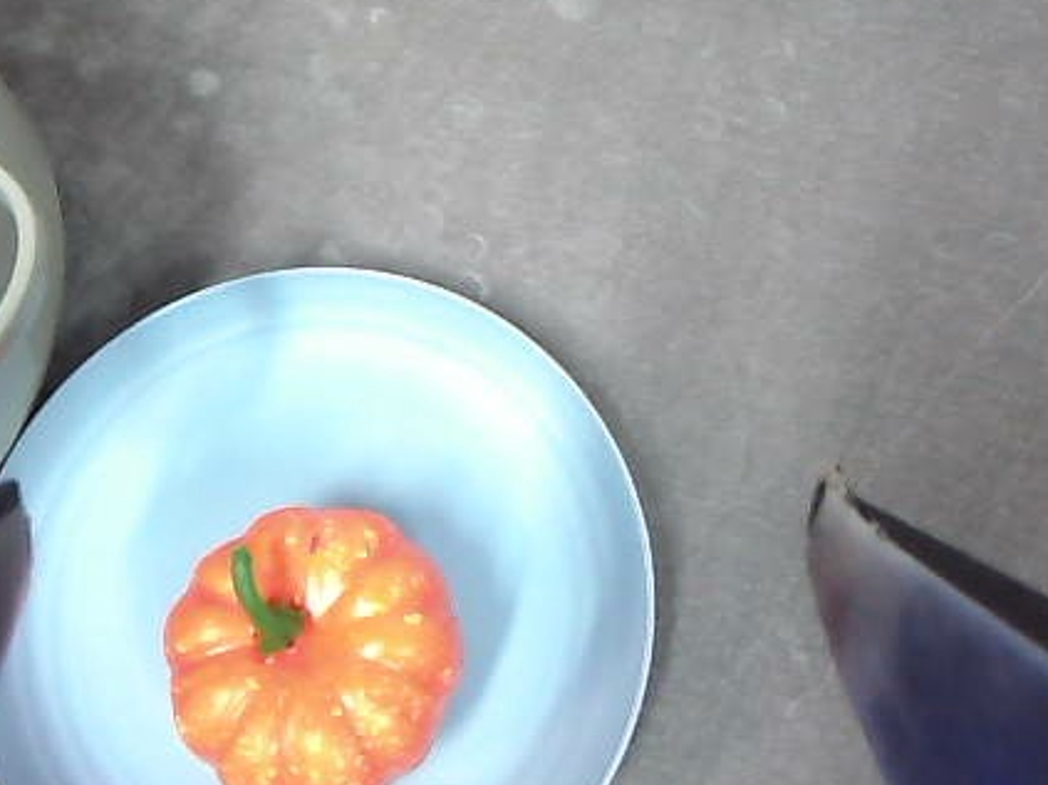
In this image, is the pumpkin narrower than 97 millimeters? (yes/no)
Yes.
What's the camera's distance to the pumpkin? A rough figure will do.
285 millimeters.
